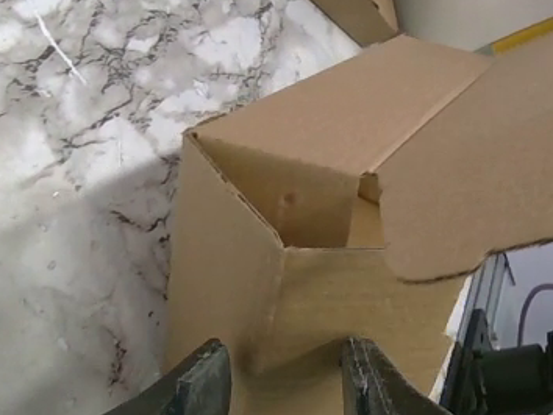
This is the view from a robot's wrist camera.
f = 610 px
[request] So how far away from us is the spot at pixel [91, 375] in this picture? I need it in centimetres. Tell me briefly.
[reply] 18.5 cm or so.
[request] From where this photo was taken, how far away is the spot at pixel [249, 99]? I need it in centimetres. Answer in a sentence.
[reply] It's about 32.0 cm away.
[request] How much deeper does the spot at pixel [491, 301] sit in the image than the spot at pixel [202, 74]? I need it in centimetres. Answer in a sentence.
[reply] It's 40.3 cm farther away.
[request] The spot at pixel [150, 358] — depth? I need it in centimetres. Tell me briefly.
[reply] 20.8 cm from the camera.
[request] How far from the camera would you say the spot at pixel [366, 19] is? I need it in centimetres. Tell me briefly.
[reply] 46.9 cm or so.
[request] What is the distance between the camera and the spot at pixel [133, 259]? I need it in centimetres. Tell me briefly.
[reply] Looks like 21.6 cm.
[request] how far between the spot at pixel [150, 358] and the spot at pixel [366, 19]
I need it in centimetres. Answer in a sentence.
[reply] I get 34.2 cm.
